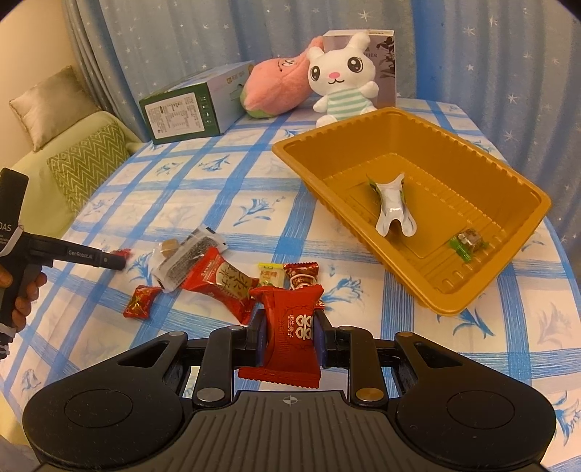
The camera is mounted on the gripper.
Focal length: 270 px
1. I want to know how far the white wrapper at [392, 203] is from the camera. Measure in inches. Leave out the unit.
10.6
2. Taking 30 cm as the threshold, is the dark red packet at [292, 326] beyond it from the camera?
nope
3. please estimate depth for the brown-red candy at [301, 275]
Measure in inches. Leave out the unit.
9.6
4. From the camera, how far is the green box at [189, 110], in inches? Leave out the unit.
19.5
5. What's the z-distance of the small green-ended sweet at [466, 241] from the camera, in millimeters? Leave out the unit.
234
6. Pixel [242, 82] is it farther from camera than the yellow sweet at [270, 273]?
yep
